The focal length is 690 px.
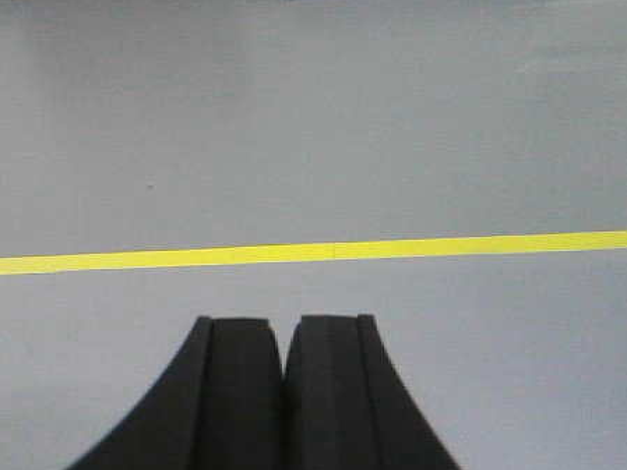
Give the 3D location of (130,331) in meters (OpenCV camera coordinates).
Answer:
(-0.346, 0.182, 1.312)

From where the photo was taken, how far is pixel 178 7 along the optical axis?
2.57m

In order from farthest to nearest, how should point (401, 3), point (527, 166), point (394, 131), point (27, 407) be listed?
point (401, 3)
point (394, 131)
point (527, 166)
point (27, 407)

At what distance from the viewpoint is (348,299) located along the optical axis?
1.34 metres

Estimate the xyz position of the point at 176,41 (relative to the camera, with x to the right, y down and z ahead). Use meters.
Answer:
(-0.472, -0.671, 2.338)

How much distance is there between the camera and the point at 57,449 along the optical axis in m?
1.13

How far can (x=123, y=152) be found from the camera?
1811 mm

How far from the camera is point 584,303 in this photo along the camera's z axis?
129.6 cm

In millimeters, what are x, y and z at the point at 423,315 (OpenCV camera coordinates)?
(202, 148, 1295)

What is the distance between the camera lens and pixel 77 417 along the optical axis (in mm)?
1170

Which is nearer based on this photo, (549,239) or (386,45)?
(549,239)

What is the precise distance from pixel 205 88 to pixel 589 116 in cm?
107.2

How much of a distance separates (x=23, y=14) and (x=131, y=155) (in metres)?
1.24

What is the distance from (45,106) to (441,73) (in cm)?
118.7

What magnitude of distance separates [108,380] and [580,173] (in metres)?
1.11

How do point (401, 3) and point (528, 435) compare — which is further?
point (401, 3)

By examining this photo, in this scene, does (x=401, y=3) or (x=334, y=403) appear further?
(x=401, y=3)

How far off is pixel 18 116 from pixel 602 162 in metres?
1.59

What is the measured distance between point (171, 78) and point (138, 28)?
450 mm

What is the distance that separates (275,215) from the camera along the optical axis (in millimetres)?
1558

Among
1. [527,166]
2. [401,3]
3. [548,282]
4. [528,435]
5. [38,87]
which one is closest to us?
[528,435]

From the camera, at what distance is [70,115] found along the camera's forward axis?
1989 mm

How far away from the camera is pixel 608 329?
4.088 feet
